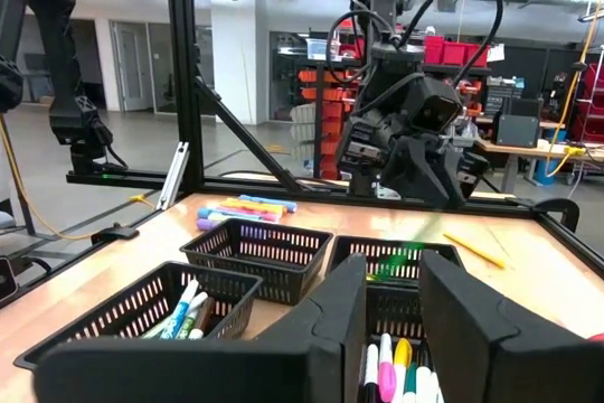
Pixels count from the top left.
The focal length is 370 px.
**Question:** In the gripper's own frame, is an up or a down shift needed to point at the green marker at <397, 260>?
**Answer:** down

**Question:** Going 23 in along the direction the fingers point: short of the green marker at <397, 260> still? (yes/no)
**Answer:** no

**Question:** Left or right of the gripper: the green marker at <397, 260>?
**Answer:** right

